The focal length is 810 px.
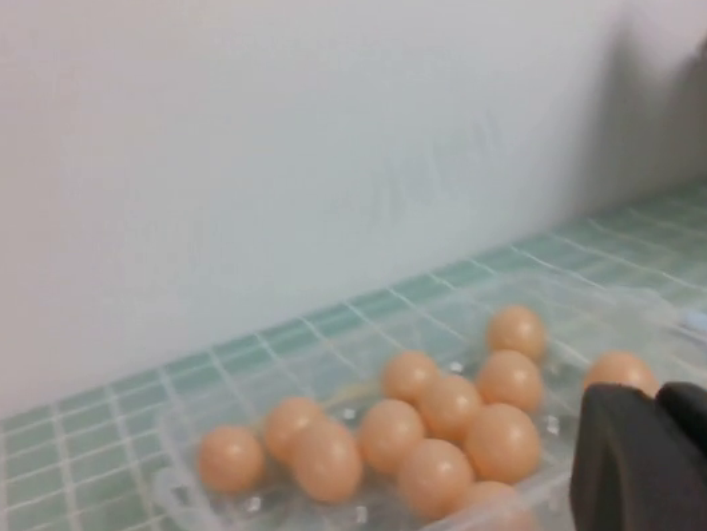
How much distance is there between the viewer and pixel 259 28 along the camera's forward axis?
0.69 m

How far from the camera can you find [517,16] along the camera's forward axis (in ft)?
2.62

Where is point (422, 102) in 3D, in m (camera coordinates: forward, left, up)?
(0.783, -0.067, 0.157)

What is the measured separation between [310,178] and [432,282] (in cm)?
16.5

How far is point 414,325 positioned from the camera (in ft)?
2.38

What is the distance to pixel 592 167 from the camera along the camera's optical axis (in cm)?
89.0

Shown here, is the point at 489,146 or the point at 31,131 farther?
the point at 489,146

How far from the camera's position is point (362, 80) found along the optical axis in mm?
749

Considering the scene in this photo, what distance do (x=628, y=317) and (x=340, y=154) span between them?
0.964 feet

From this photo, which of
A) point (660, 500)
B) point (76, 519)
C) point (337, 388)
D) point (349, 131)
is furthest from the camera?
point (349, 131)

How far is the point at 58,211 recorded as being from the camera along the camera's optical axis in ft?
2.21

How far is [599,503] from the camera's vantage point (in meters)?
0.10

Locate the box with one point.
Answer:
(198,526)

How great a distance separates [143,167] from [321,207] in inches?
6.72

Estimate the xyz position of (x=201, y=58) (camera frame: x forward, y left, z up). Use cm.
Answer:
(68.2, 12.8, 17.4)

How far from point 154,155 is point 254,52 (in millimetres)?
123

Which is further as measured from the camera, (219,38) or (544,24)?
(544,24)

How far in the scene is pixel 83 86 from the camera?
0.65 metres
